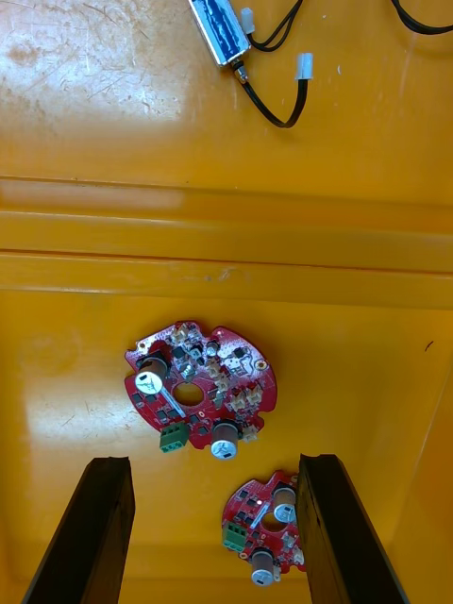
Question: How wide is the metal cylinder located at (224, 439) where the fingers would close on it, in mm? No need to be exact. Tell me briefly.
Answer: Probably around 15 mm.

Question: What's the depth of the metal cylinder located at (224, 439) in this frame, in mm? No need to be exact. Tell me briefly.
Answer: Close to 220 mm.

